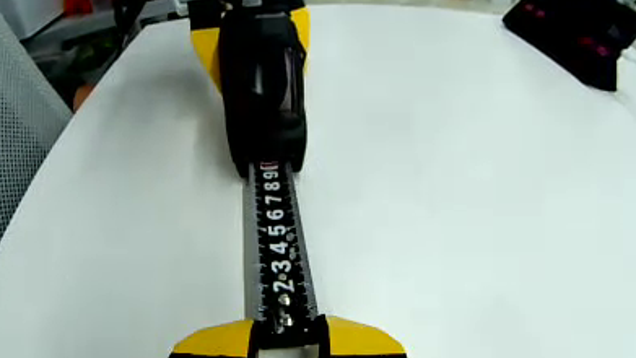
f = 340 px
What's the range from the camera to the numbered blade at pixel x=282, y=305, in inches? 4.6 in.
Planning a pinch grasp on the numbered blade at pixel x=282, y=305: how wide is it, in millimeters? 25 mm.
